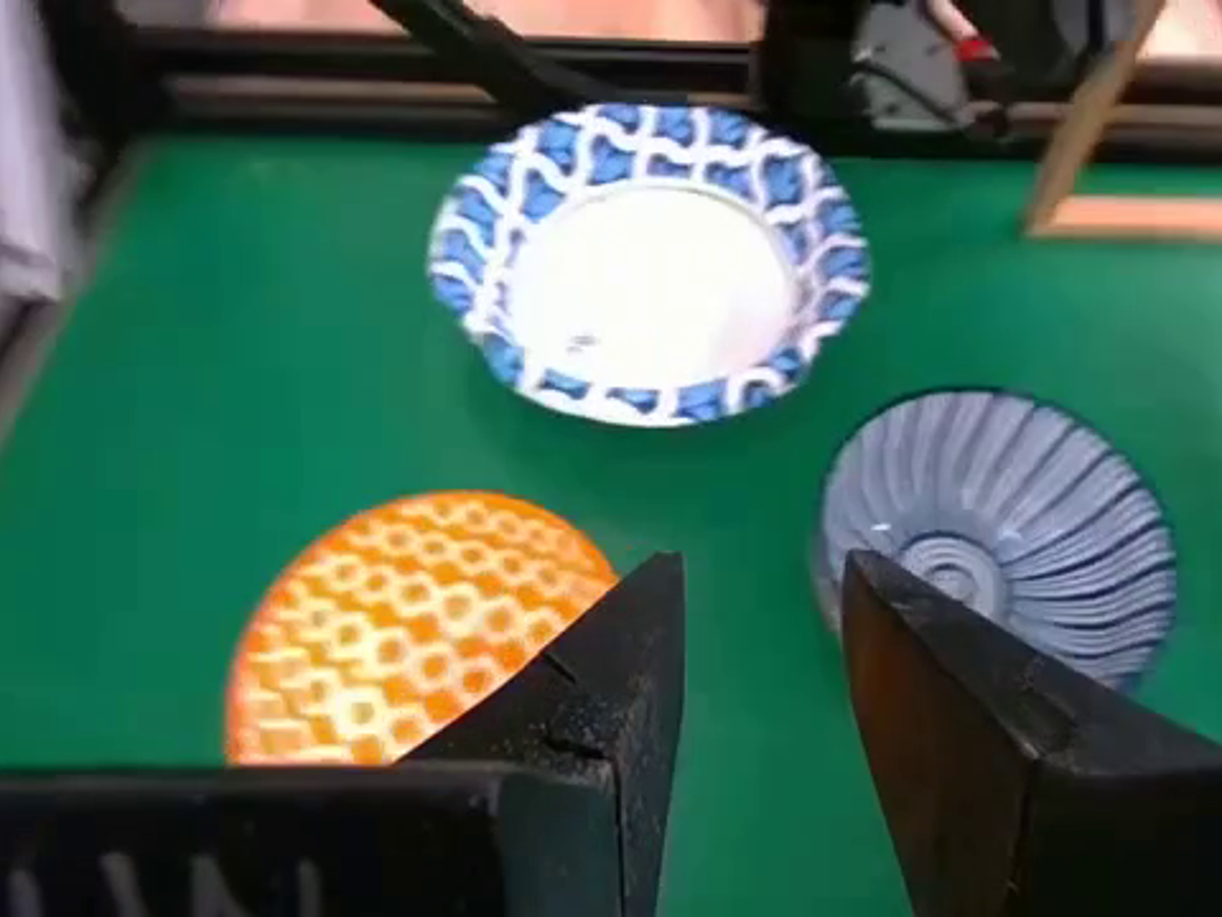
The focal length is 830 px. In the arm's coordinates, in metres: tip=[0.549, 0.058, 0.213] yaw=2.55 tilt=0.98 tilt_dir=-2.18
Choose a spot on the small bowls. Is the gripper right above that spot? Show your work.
Small bowls: pixel (1014, 531)
Where the gripper would land: (720, 865)
Gap right in the picture ≈ 0.112 m
Gap up in the picture ≈ 0.111 m
Picture right, in the arm's axes = (cos(yaw), sin(yaw)) = (cos(2.55), sin(2.55)) = (-0.830, 0.558)
Picture up, in the arm's axes = (-sin(yaw), cos(yaw)) = (-0.558, -0.830)
Move = gap right * picture right + gap up * picture up = 0.112 * (-0.830, 0.558) + 0.111 * (-0.558, -0.830) = (-0.155, -0.030) m
Target = tip + move = (0.549, 0.058) + (-0.155, -0.030) = (0.394, 0.028) m
Distance to move = sqrt((-0.155)^2 + (-0.030)^2) = 0.158 m
Lined up (within 0.02 m)? 0.158 >= 0.02, so no
